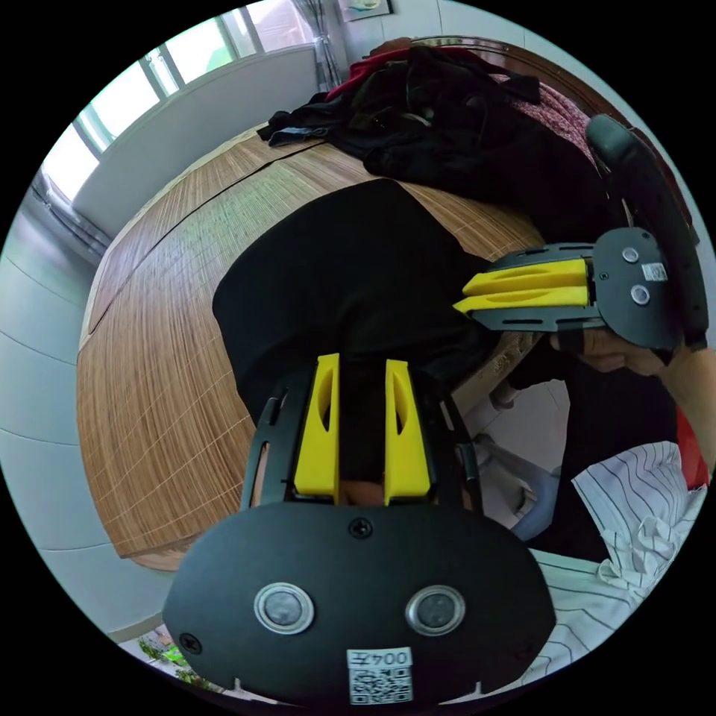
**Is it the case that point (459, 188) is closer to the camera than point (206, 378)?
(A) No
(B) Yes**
A

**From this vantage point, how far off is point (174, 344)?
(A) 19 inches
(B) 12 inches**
B

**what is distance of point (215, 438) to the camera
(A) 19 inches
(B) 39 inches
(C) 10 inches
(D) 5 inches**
C

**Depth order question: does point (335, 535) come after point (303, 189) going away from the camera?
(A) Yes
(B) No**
B

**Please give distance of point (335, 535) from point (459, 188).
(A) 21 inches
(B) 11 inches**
A

